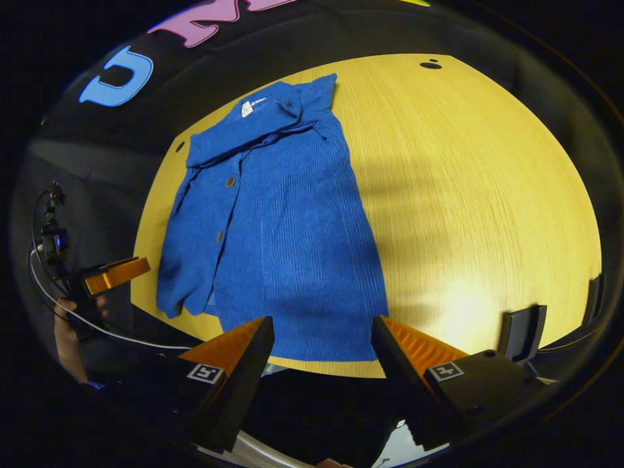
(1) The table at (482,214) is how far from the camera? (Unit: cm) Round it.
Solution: 17 cm
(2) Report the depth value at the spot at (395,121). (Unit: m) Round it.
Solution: 0.26 m
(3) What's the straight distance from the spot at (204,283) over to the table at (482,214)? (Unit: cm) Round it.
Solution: 39 cm
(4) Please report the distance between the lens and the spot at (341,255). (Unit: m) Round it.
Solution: 0.22 m
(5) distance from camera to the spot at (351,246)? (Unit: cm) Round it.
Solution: 22 cm
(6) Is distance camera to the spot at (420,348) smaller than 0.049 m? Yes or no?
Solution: no
